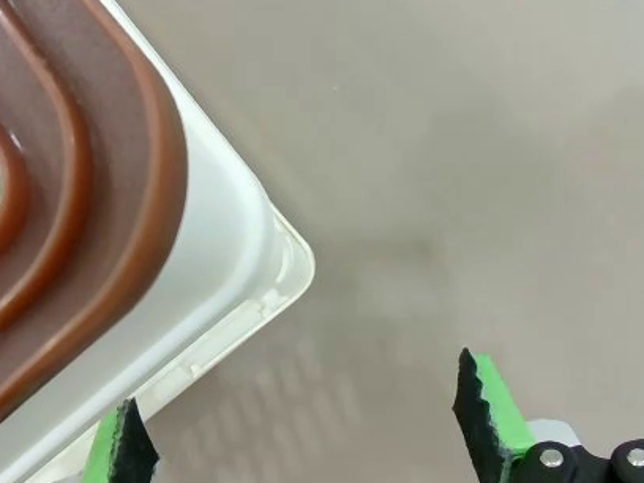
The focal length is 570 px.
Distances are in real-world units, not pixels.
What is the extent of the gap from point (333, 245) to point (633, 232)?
140 millimetres

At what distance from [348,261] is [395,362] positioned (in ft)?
0.157

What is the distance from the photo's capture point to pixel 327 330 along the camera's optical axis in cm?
24.3

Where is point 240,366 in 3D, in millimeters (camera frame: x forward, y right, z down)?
(243, -35, 55)

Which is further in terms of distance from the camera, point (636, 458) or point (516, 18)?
point (516, 18)

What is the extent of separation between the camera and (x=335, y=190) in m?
0.248

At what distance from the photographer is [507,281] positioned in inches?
9.49

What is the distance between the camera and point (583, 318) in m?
0.238

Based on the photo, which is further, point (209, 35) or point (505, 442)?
point (209, 35)

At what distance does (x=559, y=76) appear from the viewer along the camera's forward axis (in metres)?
0.248

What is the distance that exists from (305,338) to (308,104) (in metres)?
0.103

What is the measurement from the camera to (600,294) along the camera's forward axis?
239 millimetres

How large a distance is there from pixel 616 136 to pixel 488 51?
0.238 feet

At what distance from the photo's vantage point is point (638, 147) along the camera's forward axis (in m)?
0.243

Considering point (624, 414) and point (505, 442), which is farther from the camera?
point (624, 414)

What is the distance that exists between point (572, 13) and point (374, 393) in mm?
204

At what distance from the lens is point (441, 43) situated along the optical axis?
0.252 meters

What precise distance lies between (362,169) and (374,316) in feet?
0.208

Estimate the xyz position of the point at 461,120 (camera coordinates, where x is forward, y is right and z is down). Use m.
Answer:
(0.248, 0.063, -0.054)

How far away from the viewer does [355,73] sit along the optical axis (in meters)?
0.252

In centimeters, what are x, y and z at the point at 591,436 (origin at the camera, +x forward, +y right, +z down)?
(23.3, 12.5, 8.8)
